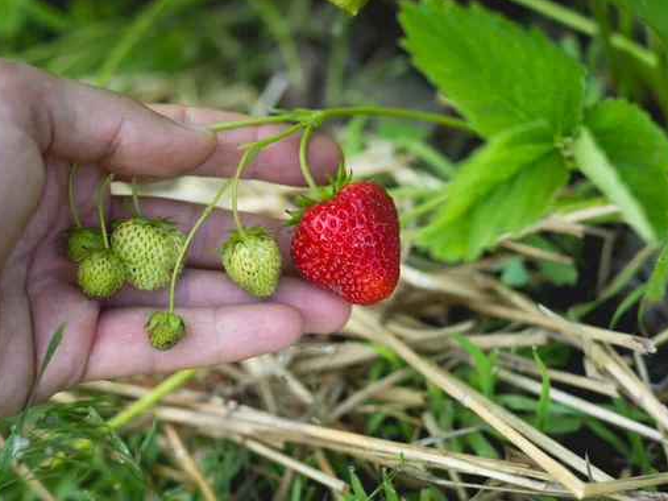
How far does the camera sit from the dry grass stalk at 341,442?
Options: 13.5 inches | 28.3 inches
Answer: 13.5 inches
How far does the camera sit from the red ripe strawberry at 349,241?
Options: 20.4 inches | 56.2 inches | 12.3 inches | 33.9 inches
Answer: 12.3 inches
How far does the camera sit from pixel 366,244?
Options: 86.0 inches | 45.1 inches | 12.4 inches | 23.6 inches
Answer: 12.4 inches
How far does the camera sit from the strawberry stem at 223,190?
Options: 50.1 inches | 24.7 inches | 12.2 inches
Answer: 12.2 inches
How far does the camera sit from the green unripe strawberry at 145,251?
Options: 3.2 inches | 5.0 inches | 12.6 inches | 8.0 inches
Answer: 12.6 inches
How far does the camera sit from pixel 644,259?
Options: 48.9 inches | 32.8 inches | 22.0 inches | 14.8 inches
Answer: 14.8 inches
